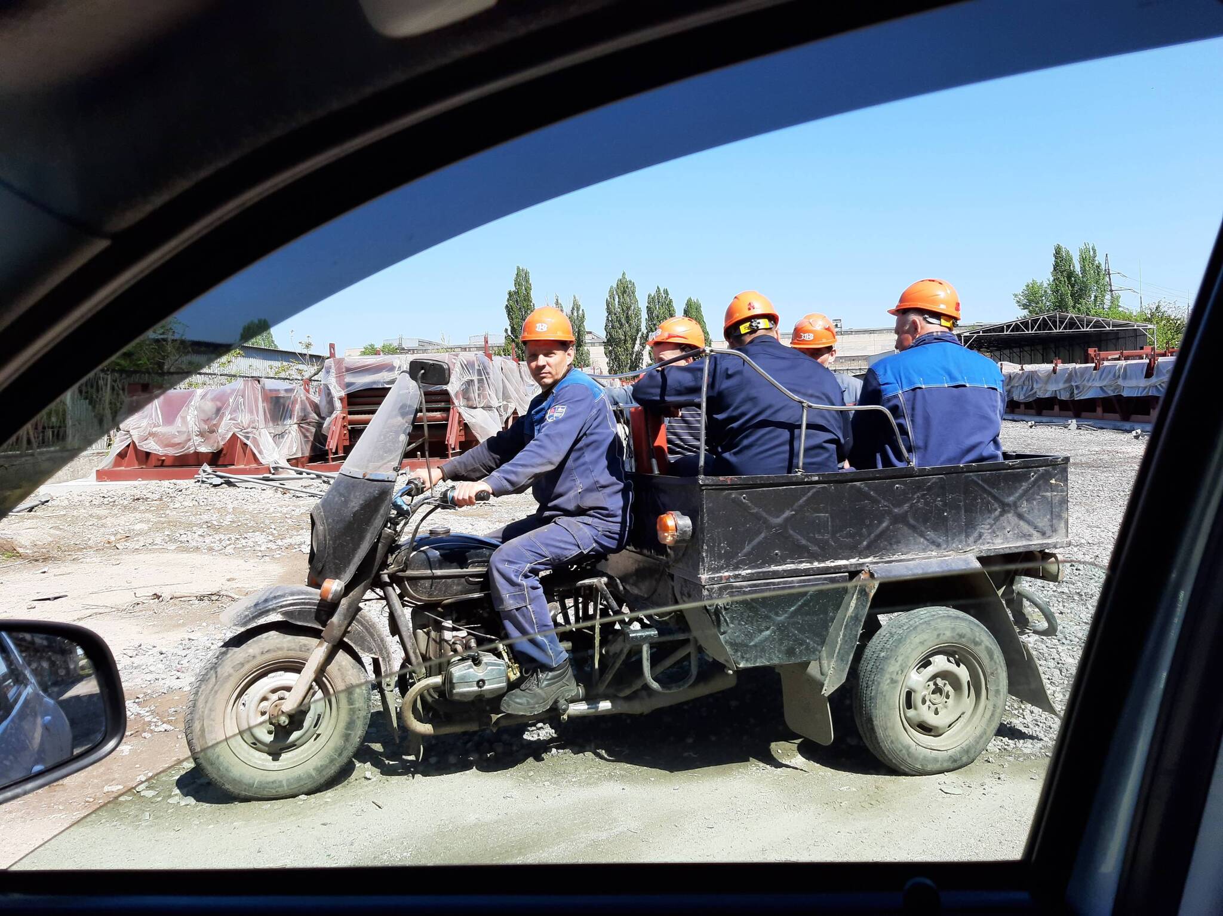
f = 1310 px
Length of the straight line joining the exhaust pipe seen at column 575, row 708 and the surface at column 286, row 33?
2.27 m.
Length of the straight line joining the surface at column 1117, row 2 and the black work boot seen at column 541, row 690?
2.88 m.
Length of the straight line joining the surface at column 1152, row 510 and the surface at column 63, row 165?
2.74 m.
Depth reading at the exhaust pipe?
4.28 m.
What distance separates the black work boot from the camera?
4.66 m.
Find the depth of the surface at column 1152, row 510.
3.10 m.
